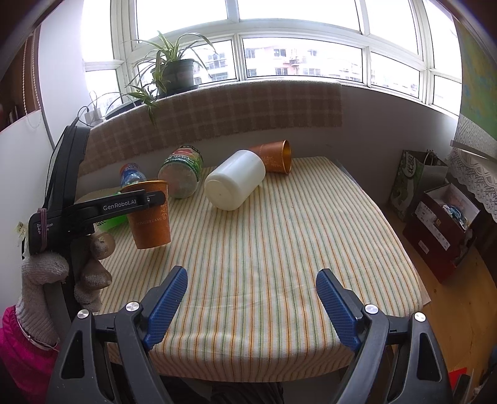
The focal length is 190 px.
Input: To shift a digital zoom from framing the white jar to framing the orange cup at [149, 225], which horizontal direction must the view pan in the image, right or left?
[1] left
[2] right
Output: 1
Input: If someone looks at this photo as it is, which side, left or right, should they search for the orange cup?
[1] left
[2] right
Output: 1
